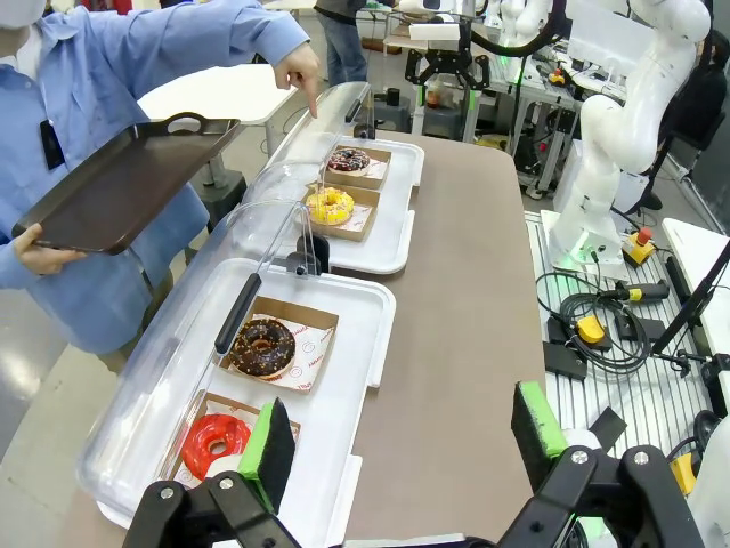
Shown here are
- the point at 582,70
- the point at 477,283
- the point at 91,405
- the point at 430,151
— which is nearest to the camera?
the point at 477,283

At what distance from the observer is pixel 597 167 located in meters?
0.819

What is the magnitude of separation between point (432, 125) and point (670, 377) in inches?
91.58

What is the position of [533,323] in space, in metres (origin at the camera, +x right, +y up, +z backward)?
(0.279, -0.073, -0.640)

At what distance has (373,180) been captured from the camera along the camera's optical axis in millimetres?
852

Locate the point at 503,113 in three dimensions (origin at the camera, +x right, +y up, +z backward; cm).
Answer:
(107.8, 128.0, -289.6)

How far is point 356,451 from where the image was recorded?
1.587 feet

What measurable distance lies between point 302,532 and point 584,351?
632 millimetres

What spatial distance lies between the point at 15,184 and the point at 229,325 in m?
0.398

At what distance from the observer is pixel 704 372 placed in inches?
27.58

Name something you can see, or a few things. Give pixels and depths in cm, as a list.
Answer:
- yellow sprinkled donut (329, 206): 78.4 cm

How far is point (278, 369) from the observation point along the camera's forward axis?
0.531 m

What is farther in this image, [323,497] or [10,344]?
[10,344]

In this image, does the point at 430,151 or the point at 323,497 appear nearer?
the point at 323,497

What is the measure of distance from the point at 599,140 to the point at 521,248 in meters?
0.320

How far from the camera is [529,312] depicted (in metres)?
0.657

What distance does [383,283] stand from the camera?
0.684 meters

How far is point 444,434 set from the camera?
0.505m
